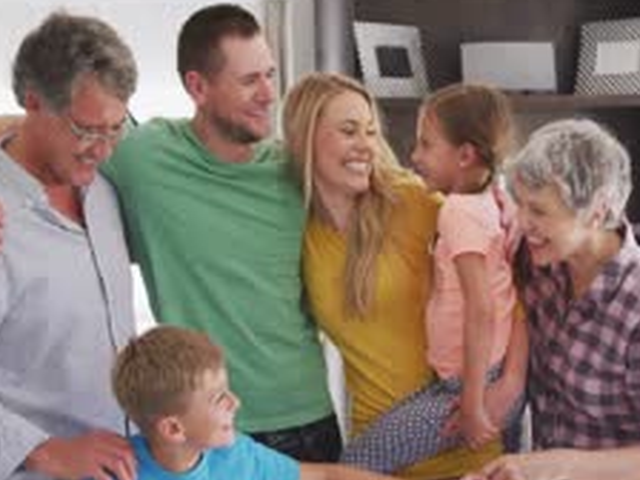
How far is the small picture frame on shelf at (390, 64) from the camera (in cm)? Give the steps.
Edge pixels: (390, 23), (390, 98)
Actual size ≈ 21.2 cm
Size in the image = 98 − 23 = 75 px
Focal length ≈ 1270 px
Distance from the camera = focal length × actual size / size in the image = 1270 × 21.2 / 75 = 359.0 cm
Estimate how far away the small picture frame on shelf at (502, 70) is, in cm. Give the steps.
Edge pixels: (460, 66), (556, 66)
Actual size ≈ 27.4 cm
Size in the image = 556 − 460 = 96 px
Distance from the camera = focal length × actual size / size in the image = 1270 × 27.4 / 96 = 362.5 cm
